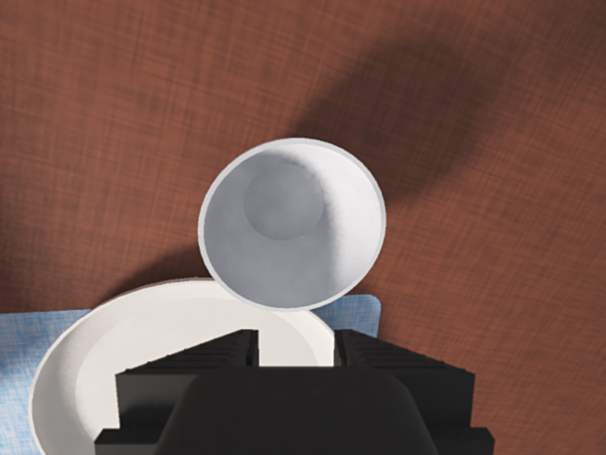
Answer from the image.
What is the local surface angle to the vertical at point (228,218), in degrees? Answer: 32
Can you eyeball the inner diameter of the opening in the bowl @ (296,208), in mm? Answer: 86
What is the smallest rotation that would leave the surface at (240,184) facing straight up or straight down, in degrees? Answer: 55
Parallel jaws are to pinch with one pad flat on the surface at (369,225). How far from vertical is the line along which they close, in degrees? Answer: 72
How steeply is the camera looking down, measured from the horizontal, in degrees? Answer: 64
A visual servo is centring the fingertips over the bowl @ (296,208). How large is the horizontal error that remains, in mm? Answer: 29
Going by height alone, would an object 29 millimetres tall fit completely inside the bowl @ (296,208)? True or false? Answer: true
